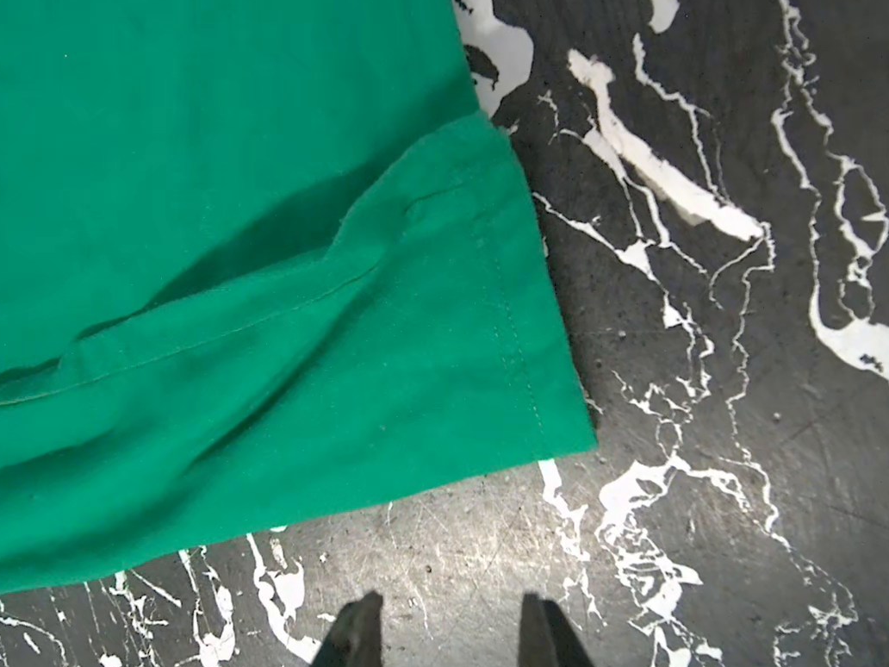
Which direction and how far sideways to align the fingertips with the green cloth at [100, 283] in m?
It comes to 0.14 m left.
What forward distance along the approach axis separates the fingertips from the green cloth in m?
That'd be 0.14 m.
